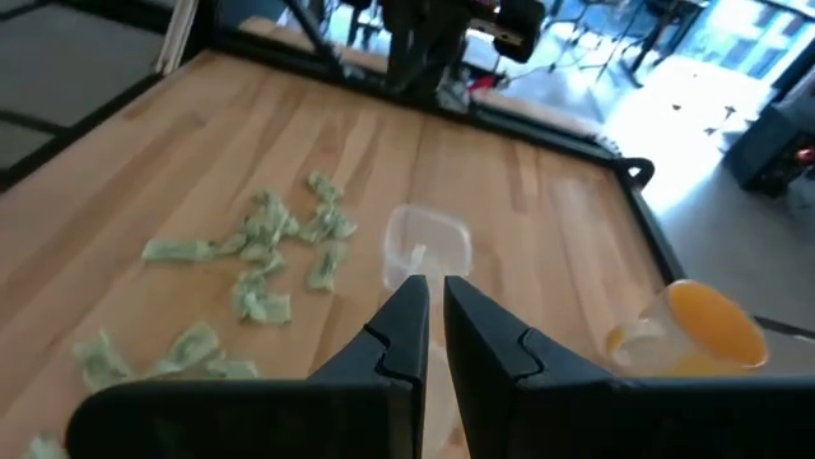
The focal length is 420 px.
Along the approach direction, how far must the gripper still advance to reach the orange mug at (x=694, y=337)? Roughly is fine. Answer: 0.18 m
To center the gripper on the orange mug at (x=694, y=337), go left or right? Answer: right
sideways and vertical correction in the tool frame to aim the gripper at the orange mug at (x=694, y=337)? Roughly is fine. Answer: 0.22 m right, 0.14 m down
